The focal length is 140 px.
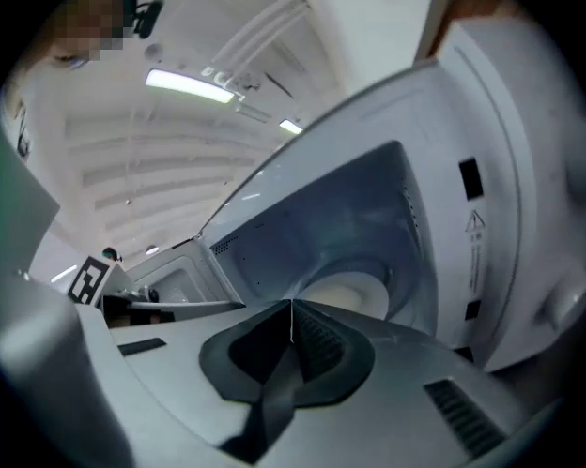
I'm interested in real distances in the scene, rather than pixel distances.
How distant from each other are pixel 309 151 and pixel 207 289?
0.263 metres

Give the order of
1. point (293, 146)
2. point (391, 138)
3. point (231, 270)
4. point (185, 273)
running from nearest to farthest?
1. point (391, 138)
2. point (293, 146)
3. point (185, 273)
4. point (231, 270)

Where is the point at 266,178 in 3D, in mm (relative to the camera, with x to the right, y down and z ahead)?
(-22, -47, 113)

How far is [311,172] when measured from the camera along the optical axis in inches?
3.64

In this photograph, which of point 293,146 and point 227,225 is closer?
point 293,146

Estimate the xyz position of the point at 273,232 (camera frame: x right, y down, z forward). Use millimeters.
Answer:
(-51, -5, 370)

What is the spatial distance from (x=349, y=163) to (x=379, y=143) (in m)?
0.022

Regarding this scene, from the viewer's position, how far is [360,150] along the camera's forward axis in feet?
0.238

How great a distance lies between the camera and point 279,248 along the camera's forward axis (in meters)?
0.376

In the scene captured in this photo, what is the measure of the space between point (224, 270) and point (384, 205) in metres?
0.373

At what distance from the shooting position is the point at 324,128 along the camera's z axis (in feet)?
0.247

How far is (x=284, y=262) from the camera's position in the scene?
0.377 metres

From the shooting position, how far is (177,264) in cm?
19.7

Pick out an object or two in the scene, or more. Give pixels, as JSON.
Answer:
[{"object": "white plate", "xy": [351, 294]}]

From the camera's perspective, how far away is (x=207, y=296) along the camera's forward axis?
0.717ft

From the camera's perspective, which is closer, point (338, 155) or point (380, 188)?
point (338, 155)

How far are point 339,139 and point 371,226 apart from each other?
0.314m

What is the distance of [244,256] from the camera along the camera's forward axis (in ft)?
0.940
